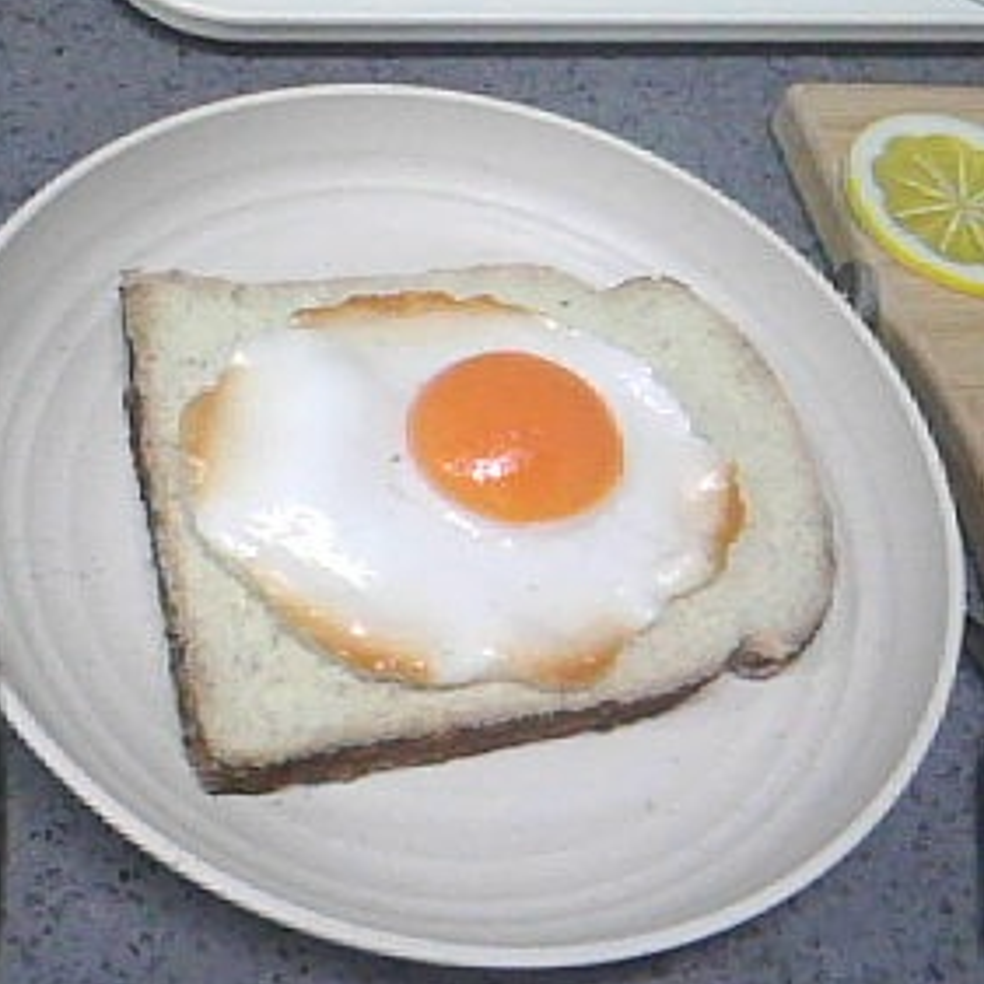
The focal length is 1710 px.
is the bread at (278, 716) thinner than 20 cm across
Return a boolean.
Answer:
True
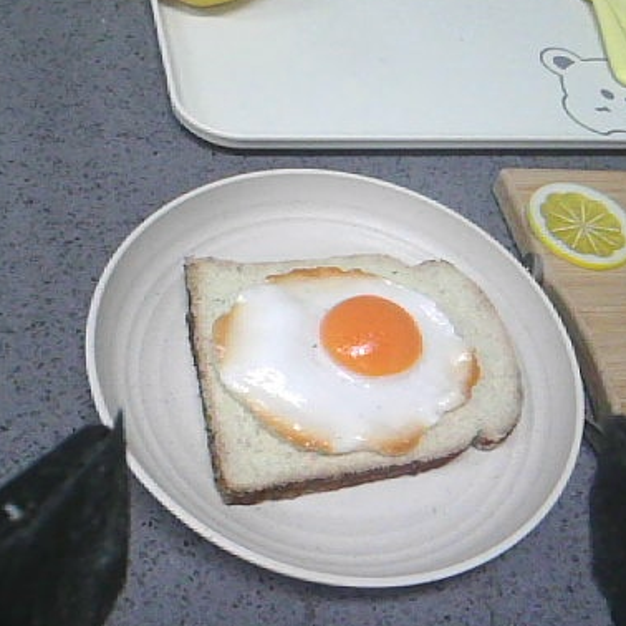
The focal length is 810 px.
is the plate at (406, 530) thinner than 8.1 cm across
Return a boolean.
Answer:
False
